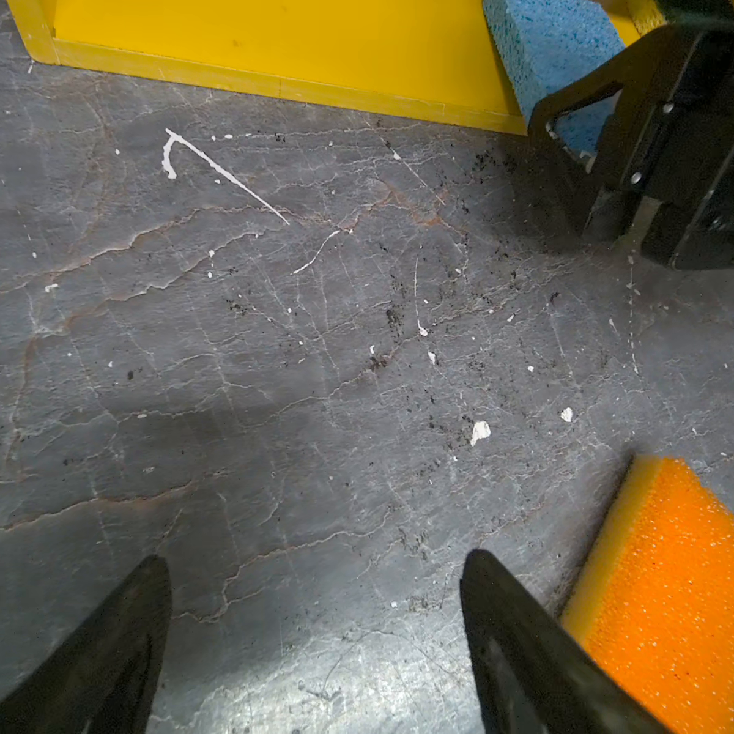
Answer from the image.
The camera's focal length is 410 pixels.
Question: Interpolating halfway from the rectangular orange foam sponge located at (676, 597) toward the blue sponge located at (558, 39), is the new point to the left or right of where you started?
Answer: left

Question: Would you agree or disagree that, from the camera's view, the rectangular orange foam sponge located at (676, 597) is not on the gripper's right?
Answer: disagree

